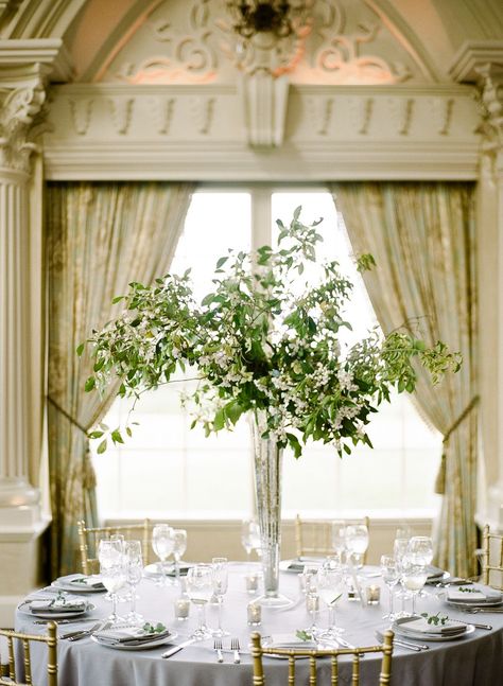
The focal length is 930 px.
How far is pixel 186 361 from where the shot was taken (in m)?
3.35

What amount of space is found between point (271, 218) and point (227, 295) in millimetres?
2725

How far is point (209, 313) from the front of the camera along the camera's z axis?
3184 mm

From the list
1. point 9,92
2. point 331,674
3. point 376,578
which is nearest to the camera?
point 331,674

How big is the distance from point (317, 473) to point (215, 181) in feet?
7.17

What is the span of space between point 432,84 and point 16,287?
9.20ft

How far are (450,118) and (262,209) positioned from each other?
1.27m

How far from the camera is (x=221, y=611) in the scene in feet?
10.2

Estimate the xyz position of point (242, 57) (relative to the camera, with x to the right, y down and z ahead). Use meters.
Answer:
(-0.05, -1.68, 5.46)

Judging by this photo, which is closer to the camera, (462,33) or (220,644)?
(220,644)

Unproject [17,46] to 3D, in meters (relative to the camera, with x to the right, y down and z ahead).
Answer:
(-1.30, -1.65, 5.17)

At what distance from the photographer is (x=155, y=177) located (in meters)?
5.63

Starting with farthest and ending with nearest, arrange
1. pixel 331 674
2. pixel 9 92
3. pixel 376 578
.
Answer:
pixel 9 92
pixel 376 578
pixel 331 674

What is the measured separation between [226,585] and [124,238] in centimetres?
313

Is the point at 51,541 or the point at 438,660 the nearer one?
the point at 438,660

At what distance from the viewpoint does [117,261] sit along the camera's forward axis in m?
5.70

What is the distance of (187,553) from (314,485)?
149 inches

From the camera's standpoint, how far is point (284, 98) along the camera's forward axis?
544 cm

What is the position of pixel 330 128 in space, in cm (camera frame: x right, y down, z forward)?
(48, -129, 561)

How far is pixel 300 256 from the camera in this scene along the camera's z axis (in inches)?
131

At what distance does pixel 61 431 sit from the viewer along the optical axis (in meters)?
5.65

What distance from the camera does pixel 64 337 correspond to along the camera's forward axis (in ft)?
18.6

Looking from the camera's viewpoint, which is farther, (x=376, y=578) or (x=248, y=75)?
(x=248, y=75)
